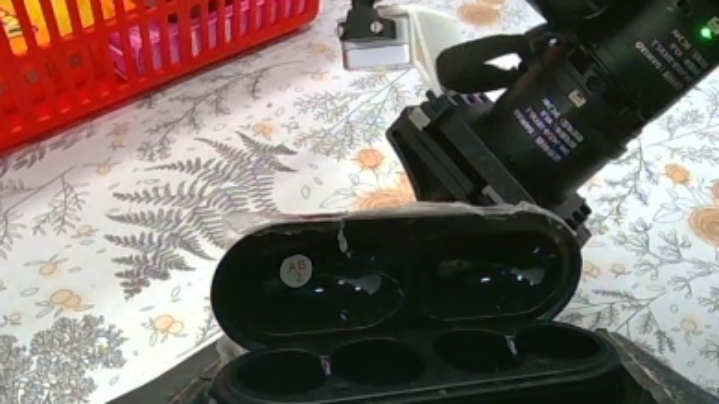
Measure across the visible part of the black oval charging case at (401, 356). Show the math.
Physical size ≈ 6.2 cm
Opposite edges: (210, 393), (569, 325)
Apparent size = √((569 − 210)² + (393 − 325)²) = 365 px
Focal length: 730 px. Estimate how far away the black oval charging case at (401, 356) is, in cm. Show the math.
Distance = focal length × physical size ÷ apparent size = 730 × 6.2 ÷ 365 = 12.4 cm
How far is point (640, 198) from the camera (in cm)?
49.9
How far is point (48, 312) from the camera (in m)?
0.385
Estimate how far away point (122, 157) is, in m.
0.475
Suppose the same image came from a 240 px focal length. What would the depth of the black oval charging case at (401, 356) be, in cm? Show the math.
Distance = focal length × physical size ÷ apparent size = 240 × 6.2 ÷ 365 = 4.1 cm
